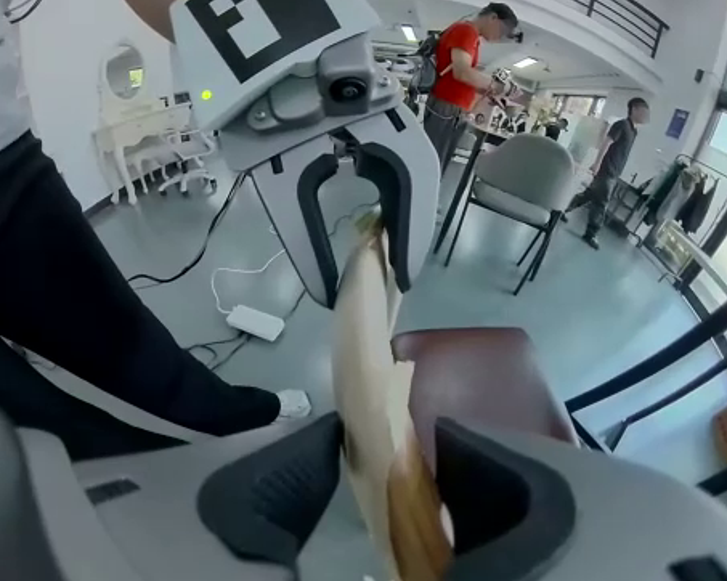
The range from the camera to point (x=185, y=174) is 173 cm.
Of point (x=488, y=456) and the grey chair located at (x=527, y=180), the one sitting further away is the grey chair located at (x=527, y=180).
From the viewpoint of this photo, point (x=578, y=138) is 309 cm away.
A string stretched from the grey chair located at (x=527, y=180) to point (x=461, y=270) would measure 63 cm.
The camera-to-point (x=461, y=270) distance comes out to 133 cm.
